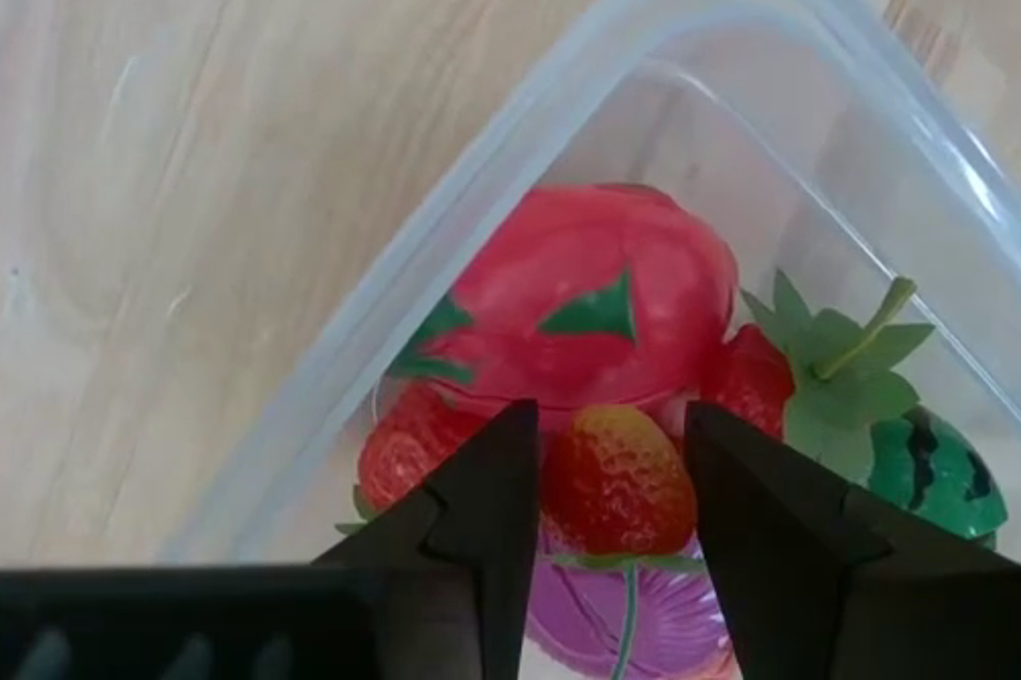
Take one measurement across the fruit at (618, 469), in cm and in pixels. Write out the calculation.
Physical span ≈ 2.2 cm
Edges: (618, 406), (618, 553)
Span in pixels = 553 − 406 = 147 px
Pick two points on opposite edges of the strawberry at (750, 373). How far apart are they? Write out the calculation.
Physical span ≈ 1.5 cm
Edges: (717, 355), (790, 395)
Span in pixels = √((790 − 717)² + (395 − 355)²) = 83 px
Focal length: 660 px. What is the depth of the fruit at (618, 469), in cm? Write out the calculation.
Distance = focal length × physical span ÷ span in pixels = 660 × 2.2 ÷ 147 = 9.9 cm
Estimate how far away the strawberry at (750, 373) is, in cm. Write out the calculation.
Distance = focal length × physical span ÷ span in pixels = 660 × 1.5 ÷ 83 = 11.9 cm
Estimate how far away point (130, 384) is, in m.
0.141
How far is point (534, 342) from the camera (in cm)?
12.1
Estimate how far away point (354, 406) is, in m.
0.148
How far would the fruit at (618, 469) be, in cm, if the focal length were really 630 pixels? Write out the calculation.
Distance = focal length × physical span ÷ span in pixels = 630 × 2.2 ÷ 147 = 9.4 cm
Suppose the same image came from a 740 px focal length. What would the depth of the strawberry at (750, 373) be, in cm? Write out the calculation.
Distance = focal length × physical span ÷ span in pixels = 740 × 1.5 ÷ 83 = 13.4 cm
